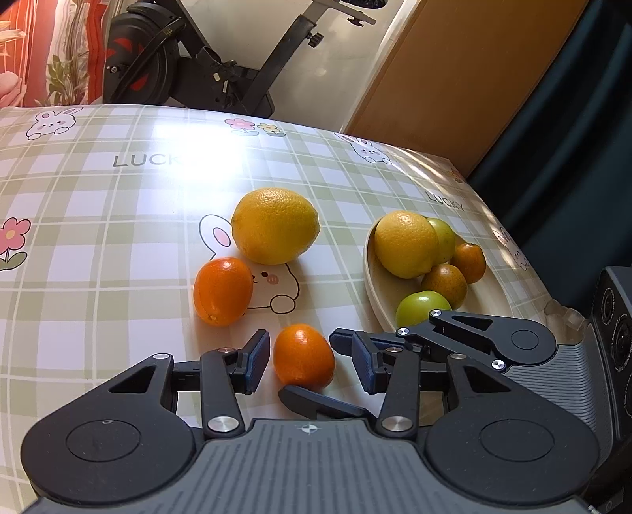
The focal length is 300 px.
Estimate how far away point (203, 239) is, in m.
0.211
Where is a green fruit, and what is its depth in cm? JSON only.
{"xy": [415, 307], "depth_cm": 19.6}
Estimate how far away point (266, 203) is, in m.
0.186
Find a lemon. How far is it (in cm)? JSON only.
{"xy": [275, 223], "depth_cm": 18.5}
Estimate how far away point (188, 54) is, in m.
0.773
